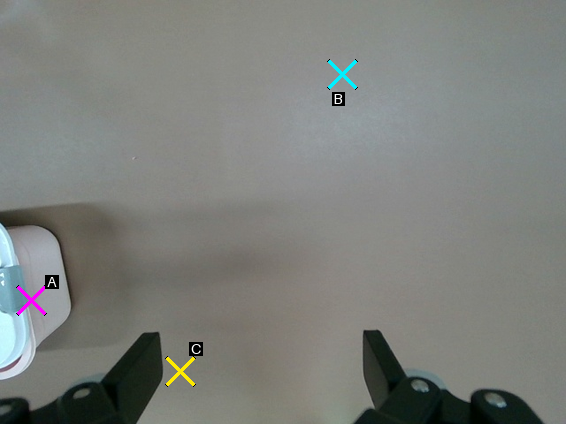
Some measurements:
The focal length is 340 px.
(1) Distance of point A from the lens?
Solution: 20.3 inches or so.
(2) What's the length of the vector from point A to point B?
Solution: I get 23.8 inches.
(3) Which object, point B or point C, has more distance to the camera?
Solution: Point C is deeper.
